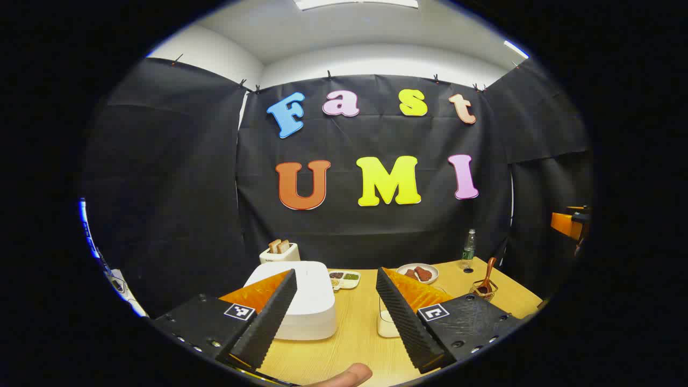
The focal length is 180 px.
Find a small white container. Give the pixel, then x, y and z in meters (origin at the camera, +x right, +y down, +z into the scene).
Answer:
(386, 322), at (0.120, 0.401, 0.341)

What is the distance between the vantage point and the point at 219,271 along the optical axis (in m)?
0.685

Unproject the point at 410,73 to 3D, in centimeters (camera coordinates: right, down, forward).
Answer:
(51.4, -104.6, 90.5)

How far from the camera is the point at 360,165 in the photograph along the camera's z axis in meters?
0.933

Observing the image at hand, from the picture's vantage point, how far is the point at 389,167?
0.925 m

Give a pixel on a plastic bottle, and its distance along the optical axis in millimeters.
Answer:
(468, 247), 619 millimeters

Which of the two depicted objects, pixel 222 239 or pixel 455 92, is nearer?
pixel 222 239

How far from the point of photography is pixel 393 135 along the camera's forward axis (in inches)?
36.53

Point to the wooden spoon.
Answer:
[489,269]

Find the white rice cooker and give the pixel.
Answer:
(306,301)

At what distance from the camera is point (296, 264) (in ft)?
1.618

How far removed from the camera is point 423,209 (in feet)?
2.876

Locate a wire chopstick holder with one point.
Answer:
[485,290]

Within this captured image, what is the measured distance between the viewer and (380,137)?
93.6cm

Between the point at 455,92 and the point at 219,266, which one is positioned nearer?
the point at 219,266

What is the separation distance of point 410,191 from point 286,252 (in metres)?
0.728

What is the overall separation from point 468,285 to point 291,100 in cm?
151.3

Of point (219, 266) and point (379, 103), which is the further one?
point (379, 103)

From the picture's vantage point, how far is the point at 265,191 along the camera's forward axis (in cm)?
92.5

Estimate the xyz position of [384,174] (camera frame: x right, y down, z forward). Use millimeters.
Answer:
(230, -132, 924)

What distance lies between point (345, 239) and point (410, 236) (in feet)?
1.191

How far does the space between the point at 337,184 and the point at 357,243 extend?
38.5cm

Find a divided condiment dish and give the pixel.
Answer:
(344, 278)
